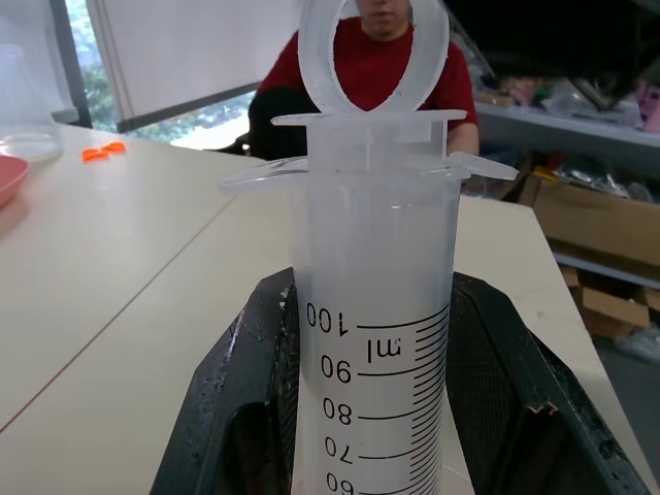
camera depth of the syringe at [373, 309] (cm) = 7.6
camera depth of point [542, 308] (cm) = 37.8
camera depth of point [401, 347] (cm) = 7.8
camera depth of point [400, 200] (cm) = 7.2
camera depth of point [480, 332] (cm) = 7.3
